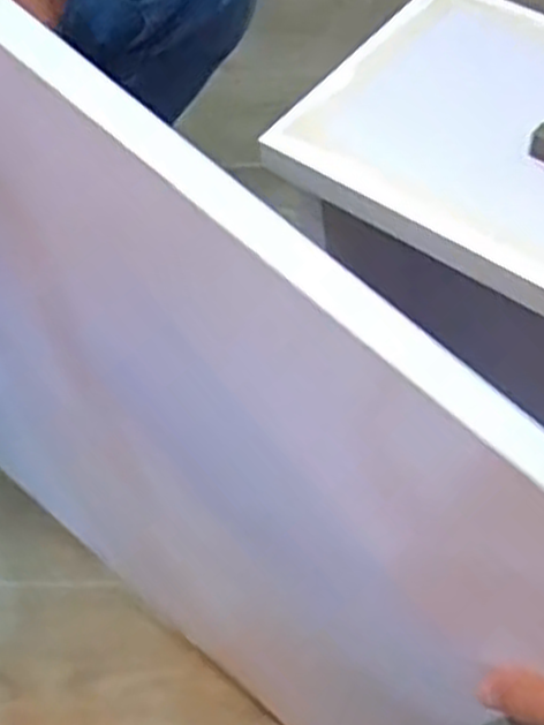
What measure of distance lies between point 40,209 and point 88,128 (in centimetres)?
9.7

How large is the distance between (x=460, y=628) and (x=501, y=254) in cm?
19.3

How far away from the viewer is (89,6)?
0.741 m

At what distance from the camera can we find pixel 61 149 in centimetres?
41.0

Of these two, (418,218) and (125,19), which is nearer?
(418,218)

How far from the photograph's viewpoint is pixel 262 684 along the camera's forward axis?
2.418 feet

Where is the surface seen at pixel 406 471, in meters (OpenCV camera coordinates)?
(0.059, 0.049, 0.389)

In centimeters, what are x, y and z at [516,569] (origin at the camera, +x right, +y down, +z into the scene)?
(10.5, 8.9, 37.3)

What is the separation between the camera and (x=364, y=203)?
1.635ft

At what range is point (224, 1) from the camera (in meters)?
0.760

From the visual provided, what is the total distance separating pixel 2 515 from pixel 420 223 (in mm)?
610

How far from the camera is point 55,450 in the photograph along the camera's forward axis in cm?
69.9

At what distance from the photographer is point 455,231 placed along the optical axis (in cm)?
47.2

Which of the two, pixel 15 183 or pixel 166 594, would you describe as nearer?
pixel 15 183

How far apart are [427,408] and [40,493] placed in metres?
0.527

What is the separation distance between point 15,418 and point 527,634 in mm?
453

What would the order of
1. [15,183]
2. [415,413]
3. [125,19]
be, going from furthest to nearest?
[125,19] > [15,183] > [415,413]

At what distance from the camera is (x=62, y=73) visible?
1.268ft

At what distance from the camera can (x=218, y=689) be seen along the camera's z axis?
80.0 cm

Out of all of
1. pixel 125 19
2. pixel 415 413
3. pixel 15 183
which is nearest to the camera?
pixel 415 413

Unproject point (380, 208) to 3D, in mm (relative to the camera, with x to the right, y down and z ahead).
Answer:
(60, -83, 490)

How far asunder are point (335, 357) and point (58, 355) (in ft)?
0.888
